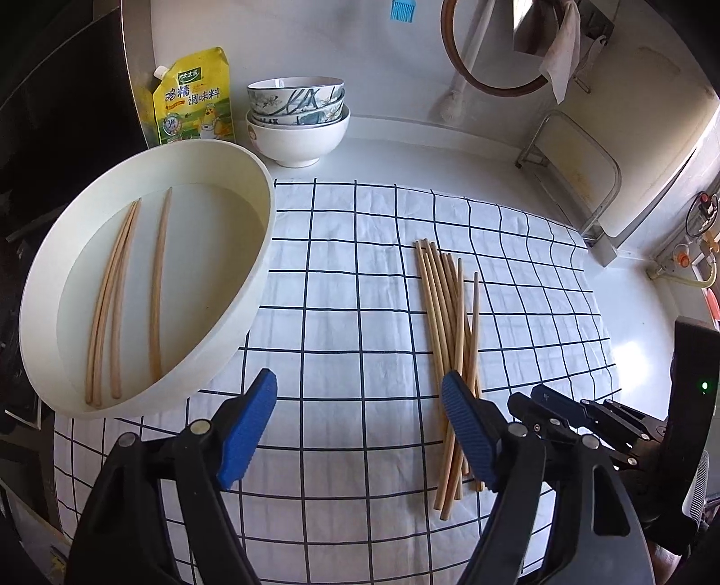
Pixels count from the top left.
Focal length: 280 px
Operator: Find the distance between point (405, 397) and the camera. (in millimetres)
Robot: That's 211 millimetres.
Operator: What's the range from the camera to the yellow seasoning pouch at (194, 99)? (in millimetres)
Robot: I'd estimate 268 millimetres.
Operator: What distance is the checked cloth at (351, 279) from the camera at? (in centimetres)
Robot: 25.8 centimetres from the camera.
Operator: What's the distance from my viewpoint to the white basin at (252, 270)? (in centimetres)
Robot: That's 15.4 centimetres.
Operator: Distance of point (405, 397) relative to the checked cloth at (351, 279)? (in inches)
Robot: 4.6 inches
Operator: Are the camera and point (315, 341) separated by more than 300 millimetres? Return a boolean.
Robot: false
